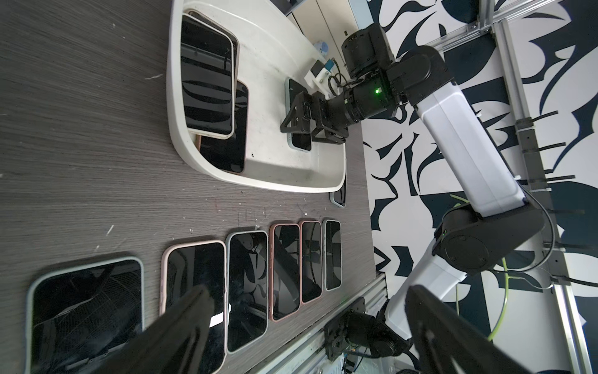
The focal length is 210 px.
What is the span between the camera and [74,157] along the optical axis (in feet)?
0.64

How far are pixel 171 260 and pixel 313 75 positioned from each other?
0.37m

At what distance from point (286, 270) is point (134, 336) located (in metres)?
0.22

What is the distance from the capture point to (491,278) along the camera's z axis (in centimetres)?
59.0

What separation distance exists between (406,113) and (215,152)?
2.308ft

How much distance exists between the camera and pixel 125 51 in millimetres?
238

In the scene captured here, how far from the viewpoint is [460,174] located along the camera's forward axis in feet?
0.96

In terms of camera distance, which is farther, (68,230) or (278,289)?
(278,289)

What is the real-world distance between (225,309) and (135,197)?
0.579 ft

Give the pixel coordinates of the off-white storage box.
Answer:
(259,175)

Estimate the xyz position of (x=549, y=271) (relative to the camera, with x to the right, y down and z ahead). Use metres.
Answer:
(0.619, 0.216, 0.524)

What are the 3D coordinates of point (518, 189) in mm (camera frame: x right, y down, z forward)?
(274, 11, 266)

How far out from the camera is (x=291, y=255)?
1.306ft

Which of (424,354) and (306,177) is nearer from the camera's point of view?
(424,354)

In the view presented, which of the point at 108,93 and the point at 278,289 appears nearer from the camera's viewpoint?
the point at 108,93

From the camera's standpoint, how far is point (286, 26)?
1.265ft

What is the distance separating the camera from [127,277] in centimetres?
21.1

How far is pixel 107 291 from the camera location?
19.9cm
